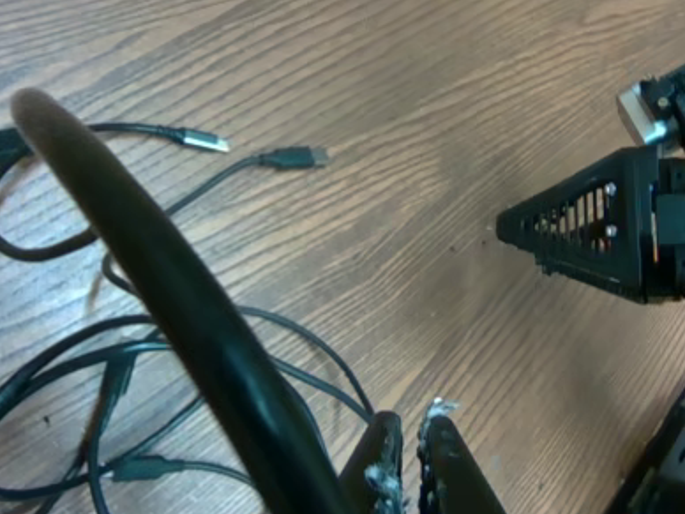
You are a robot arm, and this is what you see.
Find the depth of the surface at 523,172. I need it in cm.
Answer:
The camera is 49.5 cm from the surface at 523,172.
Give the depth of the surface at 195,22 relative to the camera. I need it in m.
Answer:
The surface at 195,22 sits about 0.391 m away.
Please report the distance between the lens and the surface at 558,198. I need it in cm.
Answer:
Its depth is about 28.7 cm.
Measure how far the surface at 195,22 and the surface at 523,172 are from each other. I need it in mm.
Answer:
Estimated: 290 mm.
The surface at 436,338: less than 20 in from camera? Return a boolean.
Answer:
True
